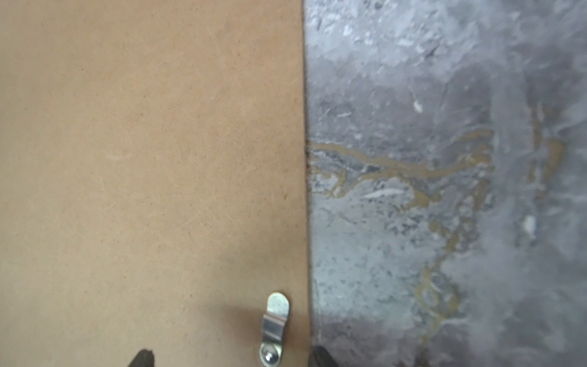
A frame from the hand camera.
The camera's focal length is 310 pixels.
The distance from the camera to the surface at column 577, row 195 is 8.1 centimeters.
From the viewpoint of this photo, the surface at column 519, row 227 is 8.4 centimeters away.
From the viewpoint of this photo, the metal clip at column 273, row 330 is 10.2 centimeters away.
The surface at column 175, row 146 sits 12.3 centimeters from the camera.
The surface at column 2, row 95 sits 19.1 centimeters from the camera.
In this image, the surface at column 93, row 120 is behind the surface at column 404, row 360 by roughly 5.6 centimeters.
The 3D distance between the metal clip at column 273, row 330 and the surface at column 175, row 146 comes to 7.8 centimeters.
